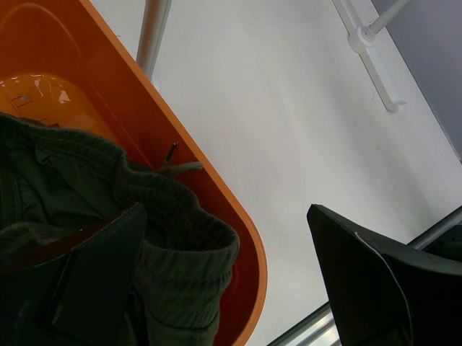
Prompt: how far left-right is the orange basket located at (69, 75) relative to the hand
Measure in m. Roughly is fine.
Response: Left 0.20m

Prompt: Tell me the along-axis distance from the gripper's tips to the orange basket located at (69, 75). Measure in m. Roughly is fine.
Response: About 0.24m

